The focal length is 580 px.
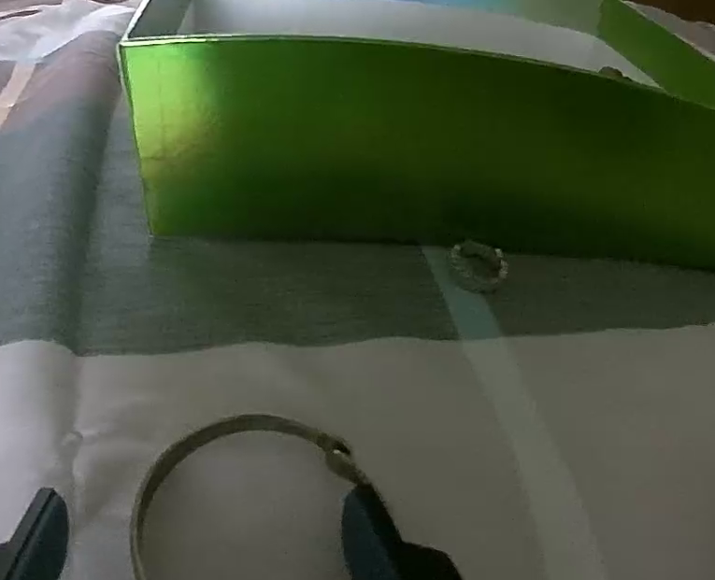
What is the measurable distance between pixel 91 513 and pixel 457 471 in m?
0.09

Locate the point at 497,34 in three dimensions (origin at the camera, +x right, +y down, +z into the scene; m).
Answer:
(0.098, -0.162, 0.336)

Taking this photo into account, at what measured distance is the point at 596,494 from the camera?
0.462 feet

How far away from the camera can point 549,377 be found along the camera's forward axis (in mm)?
169

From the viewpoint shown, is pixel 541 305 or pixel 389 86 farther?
pixel 541 305

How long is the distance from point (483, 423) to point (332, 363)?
46mm

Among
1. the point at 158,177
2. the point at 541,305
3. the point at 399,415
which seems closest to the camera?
the point at 399,415

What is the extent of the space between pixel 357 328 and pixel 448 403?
3.6 centimetres

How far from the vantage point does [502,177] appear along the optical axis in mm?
189

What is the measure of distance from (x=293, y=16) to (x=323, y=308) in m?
0.22

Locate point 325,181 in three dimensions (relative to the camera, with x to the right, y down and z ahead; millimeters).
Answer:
(-9, -35, 182)

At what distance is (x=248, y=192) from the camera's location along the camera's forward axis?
0.594ft

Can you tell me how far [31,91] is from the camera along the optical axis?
281mm

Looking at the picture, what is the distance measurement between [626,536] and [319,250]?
133mm

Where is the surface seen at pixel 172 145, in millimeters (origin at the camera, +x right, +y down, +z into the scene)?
(-54, -45, 165)

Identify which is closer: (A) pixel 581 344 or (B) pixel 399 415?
(B) pixel 399 415

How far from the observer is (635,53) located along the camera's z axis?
1.037 ft

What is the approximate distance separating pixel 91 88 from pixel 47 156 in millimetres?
71

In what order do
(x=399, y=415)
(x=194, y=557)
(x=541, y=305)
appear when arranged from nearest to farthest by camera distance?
(x=194, y=557) → (x=399, y=415) → (x=541, y=305)

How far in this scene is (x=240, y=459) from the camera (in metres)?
0.13

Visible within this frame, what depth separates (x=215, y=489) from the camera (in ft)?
0.41

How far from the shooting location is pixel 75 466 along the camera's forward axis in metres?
0.12

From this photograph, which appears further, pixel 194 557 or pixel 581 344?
pixel 581 344
